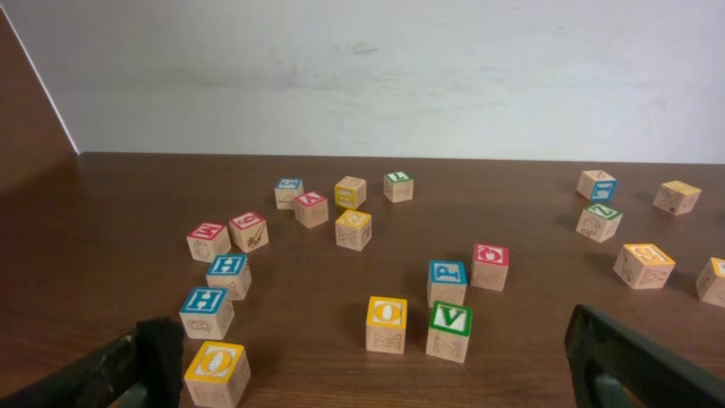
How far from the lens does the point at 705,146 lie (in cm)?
58.2

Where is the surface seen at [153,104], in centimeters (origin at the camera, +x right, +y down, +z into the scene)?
(-35.3, -16.7, 61.4)

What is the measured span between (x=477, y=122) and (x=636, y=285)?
12.97 inches

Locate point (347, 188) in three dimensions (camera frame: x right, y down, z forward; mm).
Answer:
(-20, -20, 466)

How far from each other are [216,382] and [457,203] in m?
0.354

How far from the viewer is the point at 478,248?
0.354m

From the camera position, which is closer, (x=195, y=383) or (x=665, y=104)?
(x=195, y=383)

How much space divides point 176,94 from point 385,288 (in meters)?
0.489

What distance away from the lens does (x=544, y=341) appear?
0.295 m

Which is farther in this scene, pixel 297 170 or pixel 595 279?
pixel 297 170

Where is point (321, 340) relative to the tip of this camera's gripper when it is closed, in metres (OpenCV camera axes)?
(-0.033, 0.077, 0.203)

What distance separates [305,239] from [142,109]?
419 mm

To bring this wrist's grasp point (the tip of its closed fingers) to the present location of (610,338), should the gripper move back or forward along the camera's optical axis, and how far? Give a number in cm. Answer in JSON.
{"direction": "back", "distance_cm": 1.8}

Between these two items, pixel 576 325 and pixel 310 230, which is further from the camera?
pixel 310 230

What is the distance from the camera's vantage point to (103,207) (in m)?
0.486

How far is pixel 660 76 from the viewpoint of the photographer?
0.534 m

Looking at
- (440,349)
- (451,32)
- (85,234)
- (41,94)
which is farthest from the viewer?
(41,94)

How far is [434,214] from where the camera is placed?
465mm

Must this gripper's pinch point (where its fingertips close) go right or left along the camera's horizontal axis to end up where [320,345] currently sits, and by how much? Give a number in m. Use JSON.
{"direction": "left", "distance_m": 0.034}

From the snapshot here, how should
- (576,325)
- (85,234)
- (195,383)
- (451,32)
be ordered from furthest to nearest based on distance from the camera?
(451,32) > (85,234) > (195,383) > (576,325)

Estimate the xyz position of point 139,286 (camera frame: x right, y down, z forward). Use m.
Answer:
(-0.217, 0.079, 0.355)

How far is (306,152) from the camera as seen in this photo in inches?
25.11

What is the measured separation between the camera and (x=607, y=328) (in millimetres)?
78

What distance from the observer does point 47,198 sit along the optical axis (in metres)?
0.510

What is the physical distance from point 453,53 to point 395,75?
8.9 centimetres

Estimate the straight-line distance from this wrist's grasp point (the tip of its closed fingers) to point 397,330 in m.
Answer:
0.190

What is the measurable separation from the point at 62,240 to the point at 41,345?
0.170 metres
